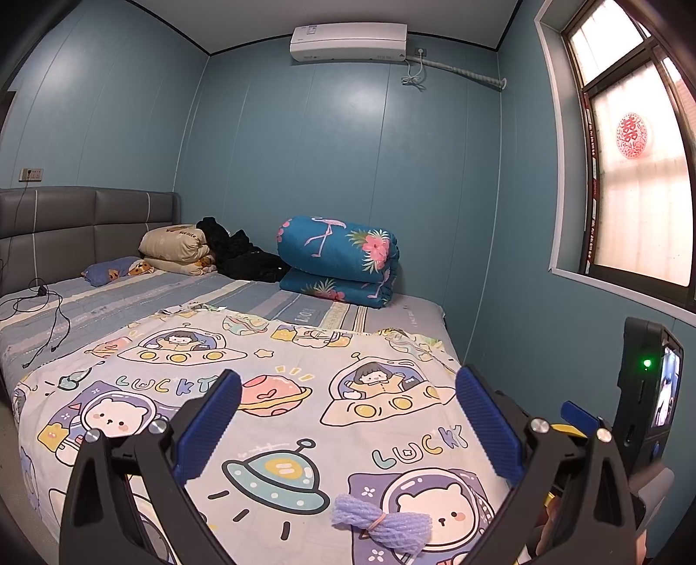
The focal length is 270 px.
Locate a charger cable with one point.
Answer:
(42,291)

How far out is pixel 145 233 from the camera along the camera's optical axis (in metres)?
1.663

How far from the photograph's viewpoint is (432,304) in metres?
1.713

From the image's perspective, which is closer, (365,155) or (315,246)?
(315,246)

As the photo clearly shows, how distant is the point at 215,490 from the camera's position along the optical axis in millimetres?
268

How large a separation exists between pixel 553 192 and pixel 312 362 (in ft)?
3.911

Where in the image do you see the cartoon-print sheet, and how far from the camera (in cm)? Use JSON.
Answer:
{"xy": [304, 360], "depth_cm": 71.5}

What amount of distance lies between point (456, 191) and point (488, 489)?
172.6 cm

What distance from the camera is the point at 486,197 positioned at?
5.165ft

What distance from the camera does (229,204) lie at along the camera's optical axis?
192.8 centimetres

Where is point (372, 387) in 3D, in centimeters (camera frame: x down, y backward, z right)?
(21.8, -60.3, 5.8)

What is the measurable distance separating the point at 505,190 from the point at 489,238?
0.361 m

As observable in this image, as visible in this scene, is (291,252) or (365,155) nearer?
(291,252)

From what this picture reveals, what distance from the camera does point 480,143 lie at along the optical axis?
1.495m

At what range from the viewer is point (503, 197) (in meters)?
1.471

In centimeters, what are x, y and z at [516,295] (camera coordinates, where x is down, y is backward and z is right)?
(0.0, -117.3, 86.4)

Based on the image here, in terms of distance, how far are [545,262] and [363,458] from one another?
1.071 metres

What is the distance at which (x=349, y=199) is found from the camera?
5.780 ft

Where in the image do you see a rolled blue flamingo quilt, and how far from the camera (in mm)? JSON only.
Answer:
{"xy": [337, 260], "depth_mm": 1331}

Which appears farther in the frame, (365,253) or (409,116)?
(409,116)
